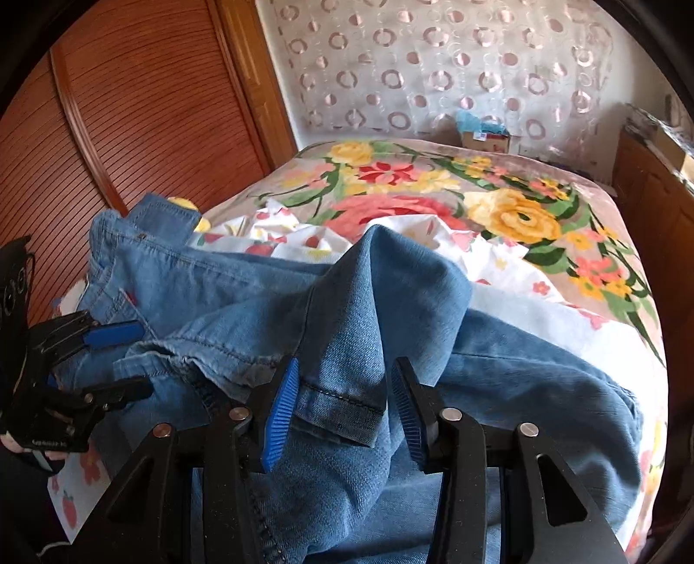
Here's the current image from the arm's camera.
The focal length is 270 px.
Which is at less depth: the bed @ (x=542, y=208) or the white flowered sheet @ (x=499, y=269)? the white flowered sheet
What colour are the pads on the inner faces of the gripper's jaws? Blue
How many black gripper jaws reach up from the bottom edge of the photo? There are two black gripper jaws.
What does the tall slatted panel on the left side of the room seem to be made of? It seems to be made of wood.
The spot @ (x=342, y=404) nearer to the lens than the spot at pixel (x=438, y=447)? (Y/N) N
What is the depth value of the spot at pixel (x=551, y=172) (cm)? 80.3 centimetres
